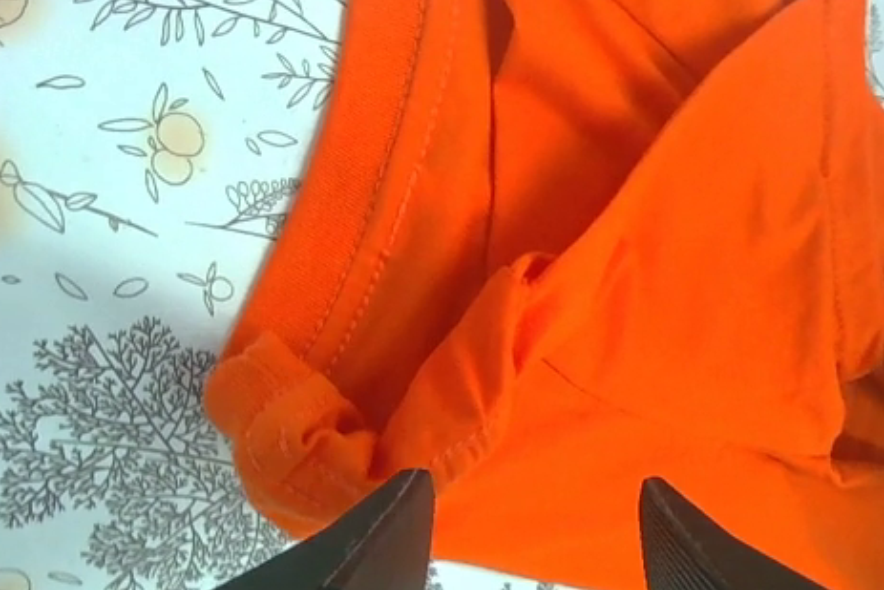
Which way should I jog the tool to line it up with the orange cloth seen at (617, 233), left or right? Right, as far as I can tell.
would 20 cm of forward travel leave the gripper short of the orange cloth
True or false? false
